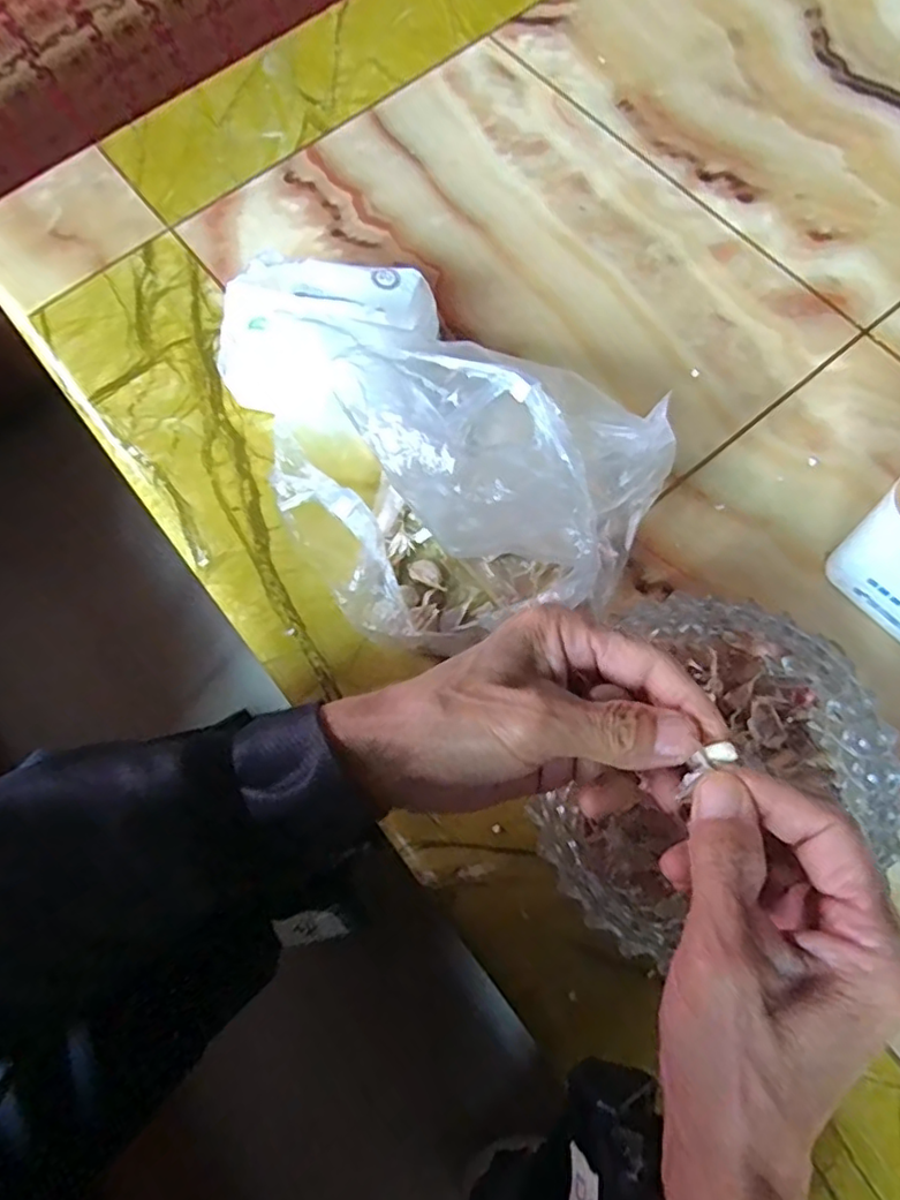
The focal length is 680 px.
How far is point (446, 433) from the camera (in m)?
0.307
